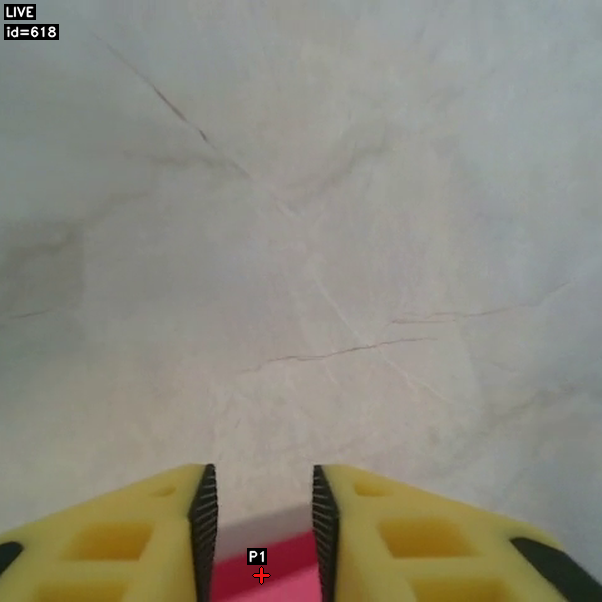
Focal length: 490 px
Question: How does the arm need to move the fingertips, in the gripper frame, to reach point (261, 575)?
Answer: 0.0 centimeters to the left, 5.4 centimeters down, 2.0 centimeters forward

